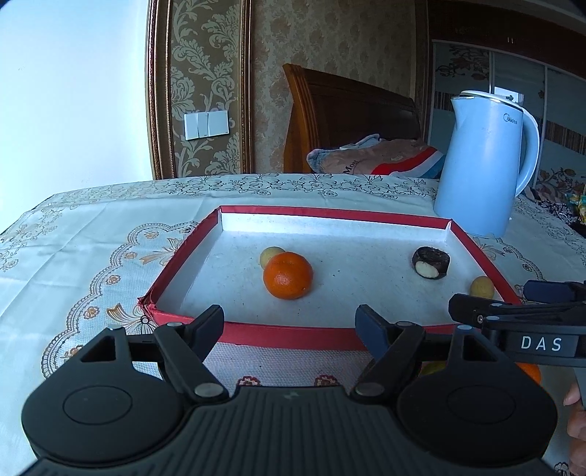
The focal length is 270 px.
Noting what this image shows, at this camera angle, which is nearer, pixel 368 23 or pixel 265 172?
pixel 265 172

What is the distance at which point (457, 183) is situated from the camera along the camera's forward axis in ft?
1.243

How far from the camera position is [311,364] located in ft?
0.605

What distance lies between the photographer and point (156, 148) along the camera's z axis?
2.446 feet

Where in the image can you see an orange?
[530, 371]

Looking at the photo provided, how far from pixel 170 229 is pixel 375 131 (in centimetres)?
162.1

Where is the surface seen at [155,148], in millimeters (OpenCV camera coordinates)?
(-416, -295, 744)

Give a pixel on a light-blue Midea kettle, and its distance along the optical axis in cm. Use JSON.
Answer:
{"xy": [485, 164], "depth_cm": 33.5}

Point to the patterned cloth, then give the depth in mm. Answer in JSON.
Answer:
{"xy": [92, 237], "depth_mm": 333}

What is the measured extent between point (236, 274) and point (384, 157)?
1.152m

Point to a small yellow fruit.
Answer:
(270, 256)

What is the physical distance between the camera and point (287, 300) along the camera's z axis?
0.242 meters

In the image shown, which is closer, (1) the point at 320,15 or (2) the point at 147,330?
(2) the point at 147,330

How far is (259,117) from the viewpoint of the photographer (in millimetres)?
1069

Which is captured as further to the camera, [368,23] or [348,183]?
[368,23]

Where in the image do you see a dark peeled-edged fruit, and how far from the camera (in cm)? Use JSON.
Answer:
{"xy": [431, 263], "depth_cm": 25.7}

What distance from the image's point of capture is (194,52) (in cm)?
69.9

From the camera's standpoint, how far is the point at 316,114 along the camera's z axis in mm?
1147

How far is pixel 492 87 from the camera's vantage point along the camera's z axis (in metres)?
2.259

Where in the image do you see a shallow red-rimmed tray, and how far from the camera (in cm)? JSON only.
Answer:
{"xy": [286, 334], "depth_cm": 17.8}

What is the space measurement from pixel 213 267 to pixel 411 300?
0.204m

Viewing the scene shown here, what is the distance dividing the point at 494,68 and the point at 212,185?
371.3 cm

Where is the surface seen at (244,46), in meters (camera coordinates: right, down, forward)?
(-0.171, -0.738, 0.821)
